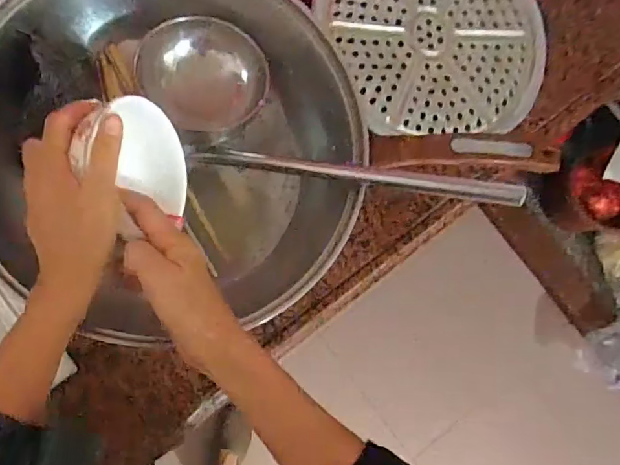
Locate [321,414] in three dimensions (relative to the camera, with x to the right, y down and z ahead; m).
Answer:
(0.005, 0.116, 0.318)

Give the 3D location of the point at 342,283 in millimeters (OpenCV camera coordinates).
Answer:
(28, 54, 527)

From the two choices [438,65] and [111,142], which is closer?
[111,142]

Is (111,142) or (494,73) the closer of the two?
(111,142)

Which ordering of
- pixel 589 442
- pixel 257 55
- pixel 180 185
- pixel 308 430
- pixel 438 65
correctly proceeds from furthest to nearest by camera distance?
pixel 589 442 > pixel 438 65 > pixel 257 55 > pixel 180 185 > pixel 308 430

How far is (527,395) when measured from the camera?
138.8 cm

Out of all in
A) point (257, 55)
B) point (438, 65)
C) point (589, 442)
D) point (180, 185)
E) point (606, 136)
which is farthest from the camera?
point (589, 442)

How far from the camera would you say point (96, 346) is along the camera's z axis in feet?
1.448

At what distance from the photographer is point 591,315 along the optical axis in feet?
4.279

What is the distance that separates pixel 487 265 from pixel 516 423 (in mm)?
423

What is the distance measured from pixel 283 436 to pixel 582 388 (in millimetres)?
1209

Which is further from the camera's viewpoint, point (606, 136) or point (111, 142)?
point (606, 136)

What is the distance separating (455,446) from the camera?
1.496 m

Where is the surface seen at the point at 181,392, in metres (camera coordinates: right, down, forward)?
(-0.124, 0.153, 0.456)

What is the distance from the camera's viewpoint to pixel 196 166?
0.494m

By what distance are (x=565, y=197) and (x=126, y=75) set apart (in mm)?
1130

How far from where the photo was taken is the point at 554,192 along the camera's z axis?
1330 millimetres

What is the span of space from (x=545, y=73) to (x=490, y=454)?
113.9cm

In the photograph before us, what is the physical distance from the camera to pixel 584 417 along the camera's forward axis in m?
1.310

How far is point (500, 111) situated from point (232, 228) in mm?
329

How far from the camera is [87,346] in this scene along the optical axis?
438 millimetres

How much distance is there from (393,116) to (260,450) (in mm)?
382

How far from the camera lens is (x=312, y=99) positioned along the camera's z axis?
0.494 meters
